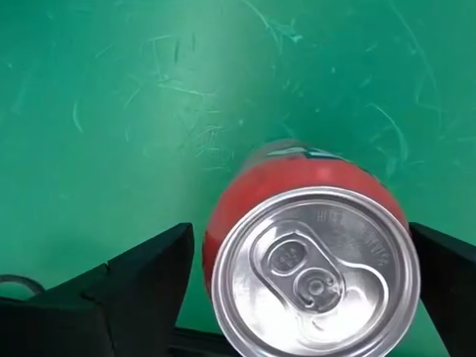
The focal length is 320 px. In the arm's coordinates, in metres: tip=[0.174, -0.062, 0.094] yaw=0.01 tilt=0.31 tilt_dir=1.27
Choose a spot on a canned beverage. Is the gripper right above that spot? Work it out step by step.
Canned beverage: at (312, 271)
Spot straight below the gripper: (298, 237)
Gap right in the image ≈ 0.001 m
Gap up in the image ≈ -0.007 m
Image right, in the arm's axes = (cos(yaw), sin(yaw)) = (cos(0.01), sin(0.01)) = (1.000, 0.010)
Image up, in the arm's axes = (-sin(yaw), cos(yaw)) = (-0.010, 1.000)
Move = gap right × image right + gap up × image up = 0.001 × (1.000, 0.010) + (-0.007) × (-0.010, 1.000) = (0.001, -0.007) m
New position = tip + move = (0.174, -0.062) + (0.001, -0.007) = (0.175, -0.069) m
Distance to move = √(0.001² + (-0.007)²) = 0.007 m
Lined up (within 0.02 m)? 0.007 < 0.02, so yes
